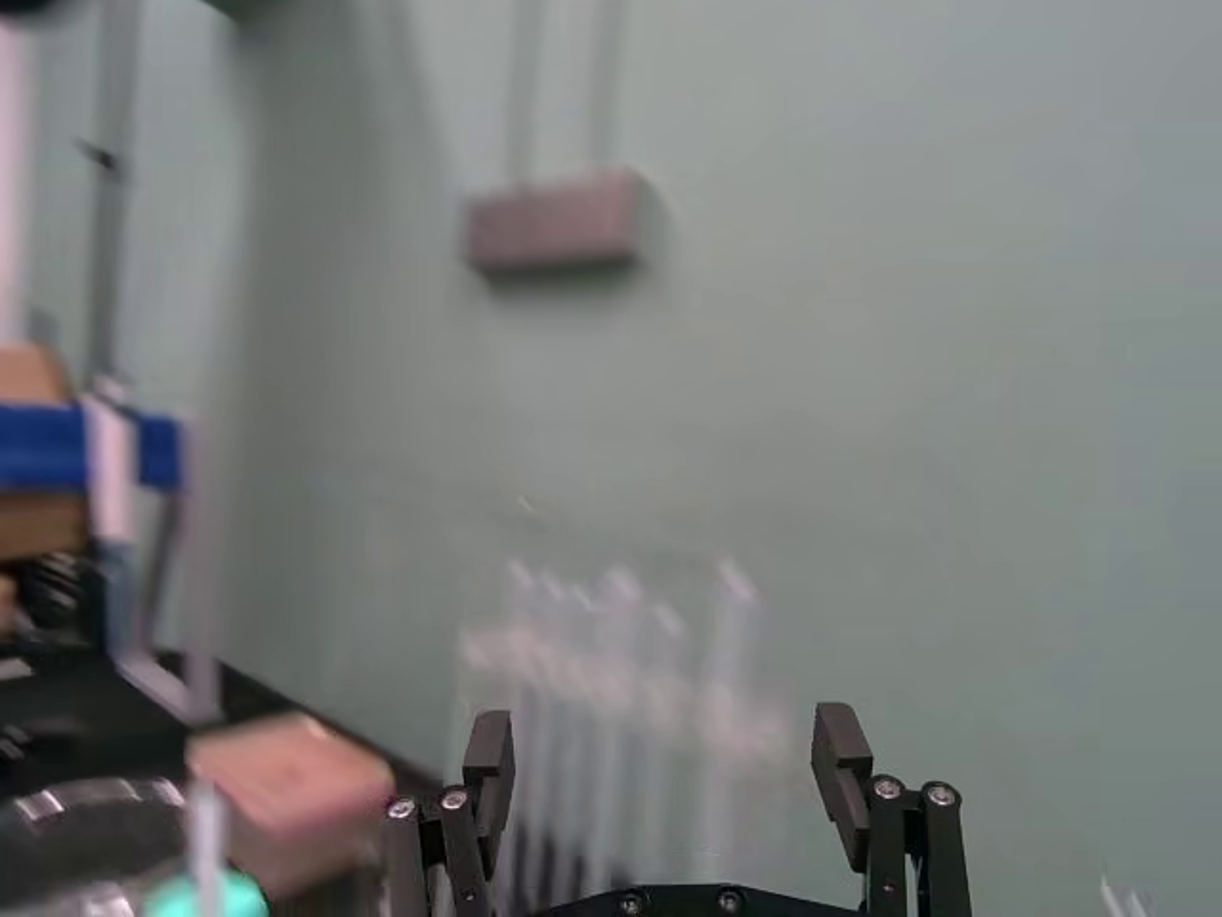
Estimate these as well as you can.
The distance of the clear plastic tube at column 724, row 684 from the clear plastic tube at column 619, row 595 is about 5.6 centimeters.
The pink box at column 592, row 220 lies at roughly 83.9 centimeters from the camera.
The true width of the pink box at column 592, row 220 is 9.7 centimeters.
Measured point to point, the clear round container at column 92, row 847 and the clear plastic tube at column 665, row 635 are 25.7 centimeters apart.
